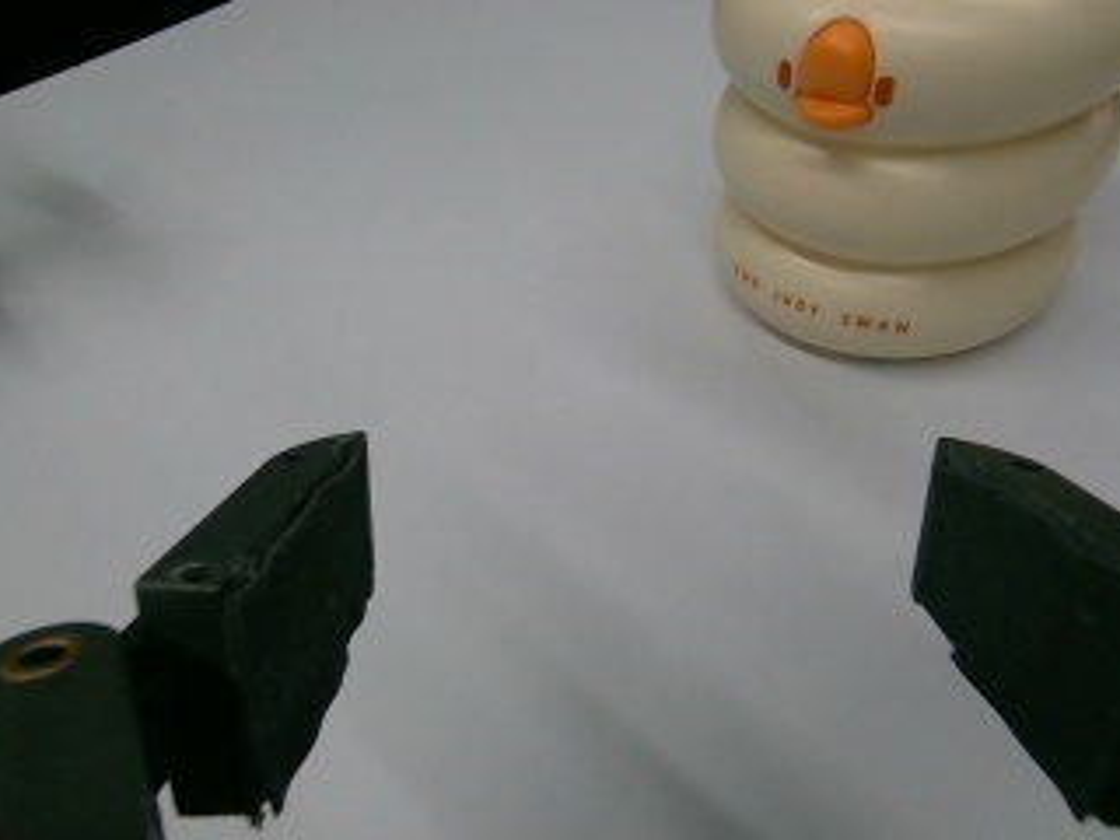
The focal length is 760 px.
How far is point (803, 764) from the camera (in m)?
0.147
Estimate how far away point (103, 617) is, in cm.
19.8
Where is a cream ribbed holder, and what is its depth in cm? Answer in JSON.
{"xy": [918, 117], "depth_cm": 16.0}
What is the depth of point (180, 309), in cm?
29.2
